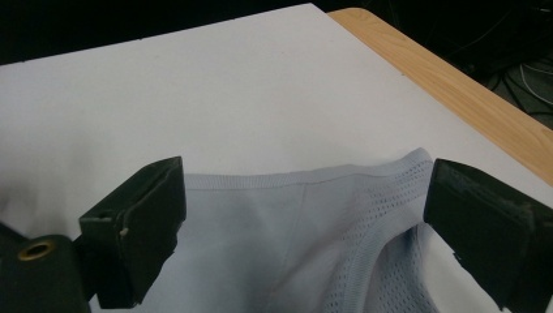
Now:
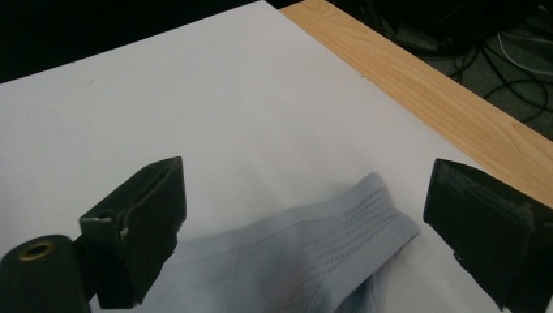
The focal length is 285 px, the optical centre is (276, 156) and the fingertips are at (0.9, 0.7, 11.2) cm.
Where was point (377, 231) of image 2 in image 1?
[424, 192]
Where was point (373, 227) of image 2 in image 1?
[421, 188]
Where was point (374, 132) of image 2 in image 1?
[415, 121]
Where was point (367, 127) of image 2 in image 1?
[407, 116]
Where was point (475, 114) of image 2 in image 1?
[506, 118]
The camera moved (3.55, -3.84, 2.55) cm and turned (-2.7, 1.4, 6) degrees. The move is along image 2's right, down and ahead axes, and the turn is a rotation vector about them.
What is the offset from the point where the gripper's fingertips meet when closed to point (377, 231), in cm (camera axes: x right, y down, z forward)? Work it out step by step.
In image 1: (424, 192)
Lens distortion: small
Corrected for the turn = (424, 192) rotated by (2.7, -1.4, -6) degrees = (417, 163)
Parallax in y = 163 - 231 = -68 px
Pixels from centre = 163 - 156 = 7 px
Depth = (focal length * move down - pixels from centre * move ahead) / parallax = (285 * (-3.84) - 7 * 2.55) / (-68) = (-1094.4 - 17.85) / (-68) = -1112.25 / (-68) = 16.4 cm
Right of the camera = (x - centre x) * depth / focal length = (377 - 276) * 16.4 / 285 = 5.8 cm
Down from the camera = (y - centre y) * depth / focal length = (231 - 156) * 16.4 / 285 = 4.3 cm
From the fingertips = (right, down, depth) - fingertips = (5.8, 4.3, 16.4) - (0.9, 0.7, 11.2) = (4.9, 3.6, 5.2) cm
Between the fingers? no
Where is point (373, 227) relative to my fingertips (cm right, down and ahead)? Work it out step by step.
In image 1: (421, 188)
Lens distortion: small
Corrected for the turn = (421, 188) rotated by (2.7, -1.4, -6) degrees = (414, 159)
Parallax in y = 159 - 227 = -68 px
Pixels from centre = 159 - 156 = 3 px
Depth = (focal length * move down - pixels from centre * move ahead) / parallax = (285 * (-3.84) - 3 * 2.55) / (-68) = (-1094.4 - 7.65) / (-68) = -1102.05 / (-68) = 16.2 cm
Right of the camera = (x - centre x) * depth / focal length = (373 - 276) * 16.2 / 285 = 5.5 cm
Down from the camera = (y - centre y) * depth / focal length = (227 - 156) * 16.2 / 285 = 4.0 cm
From the fingertips = (right, down, depth) - fingertips = (5.5, 4.0, 16.2) - (0.9, 0.7, 11.2) = (4.6, 3.3, 5.0) cm
Between the fingers? no
